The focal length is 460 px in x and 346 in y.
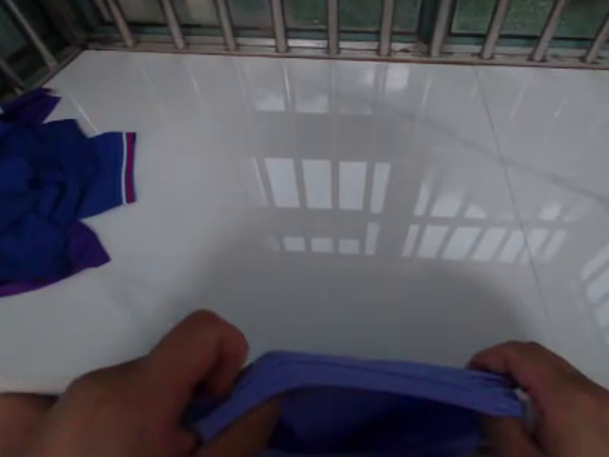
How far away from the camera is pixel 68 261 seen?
615 millimetres

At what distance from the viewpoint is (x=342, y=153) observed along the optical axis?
4.040 ft

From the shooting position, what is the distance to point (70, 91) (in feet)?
3.20

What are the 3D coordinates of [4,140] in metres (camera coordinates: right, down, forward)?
(-0.427, -0.172, 0.703)

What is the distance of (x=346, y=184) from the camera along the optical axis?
1380 mm

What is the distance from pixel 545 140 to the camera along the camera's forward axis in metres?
0.97

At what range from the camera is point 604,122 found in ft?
2.91

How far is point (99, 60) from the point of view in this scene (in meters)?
0.90

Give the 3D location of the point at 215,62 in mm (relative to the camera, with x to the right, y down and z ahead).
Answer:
(-188, -441, 888)

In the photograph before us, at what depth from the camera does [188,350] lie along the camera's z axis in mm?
244

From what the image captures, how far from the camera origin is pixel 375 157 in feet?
4.06
